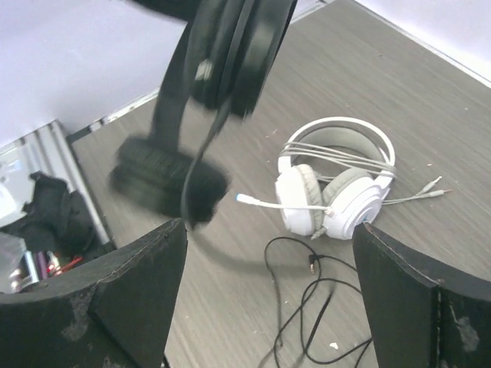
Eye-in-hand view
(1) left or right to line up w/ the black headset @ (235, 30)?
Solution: left
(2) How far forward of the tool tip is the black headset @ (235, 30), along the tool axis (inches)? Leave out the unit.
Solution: 2.4
